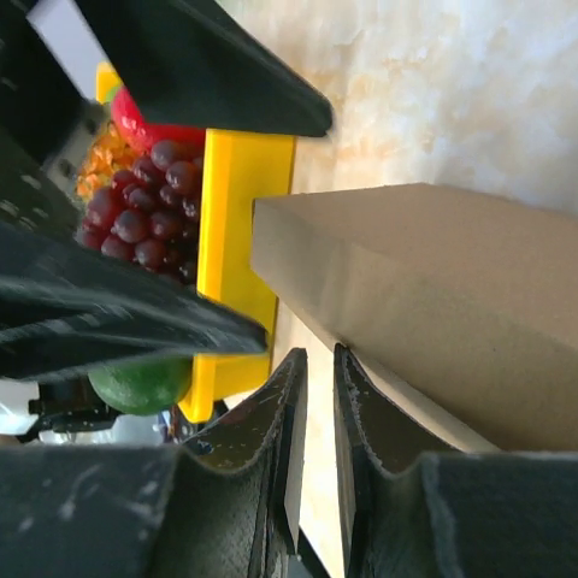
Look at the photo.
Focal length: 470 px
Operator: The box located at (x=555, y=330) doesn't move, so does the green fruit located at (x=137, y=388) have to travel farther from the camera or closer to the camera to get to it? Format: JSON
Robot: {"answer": "closer"}
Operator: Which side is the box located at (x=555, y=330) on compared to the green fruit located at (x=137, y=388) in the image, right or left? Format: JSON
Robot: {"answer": "right"}
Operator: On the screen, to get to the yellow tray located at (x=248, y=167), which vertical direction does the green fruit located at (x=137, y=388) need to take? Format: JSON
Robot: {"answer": "up"}
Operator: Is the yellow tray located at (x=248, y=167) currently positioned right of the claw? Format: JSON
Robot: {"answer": false}
